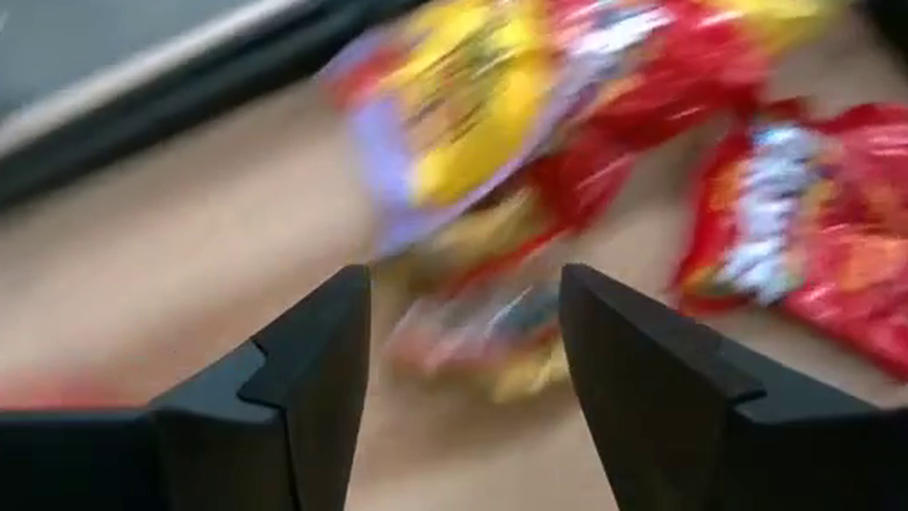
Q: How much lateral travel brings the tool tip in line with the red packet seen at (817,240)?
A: right 103 mm
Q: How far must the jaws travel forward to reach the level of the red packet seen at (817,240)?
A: 54 mm
